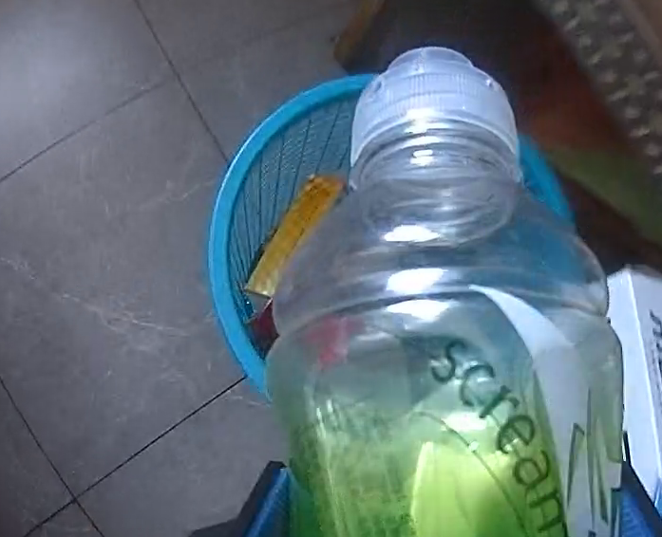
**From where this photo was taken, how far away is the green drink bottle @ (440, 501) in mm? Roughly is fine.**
73mm.

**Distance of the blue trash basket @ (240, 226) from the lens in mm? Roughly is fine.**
357mm.

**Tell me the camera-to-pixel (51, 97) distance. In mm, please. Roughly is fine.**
514mm.

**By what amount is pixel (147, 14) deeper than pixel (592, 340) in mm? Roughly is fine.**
466mm.

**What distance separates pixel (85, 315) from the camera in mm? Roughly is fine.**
486mm.

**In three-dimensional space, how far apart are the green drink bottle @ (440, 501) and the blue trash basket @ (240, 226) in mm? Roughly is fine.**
298mm.

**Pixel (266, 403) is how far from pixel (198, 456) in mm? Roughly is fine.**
78mm.

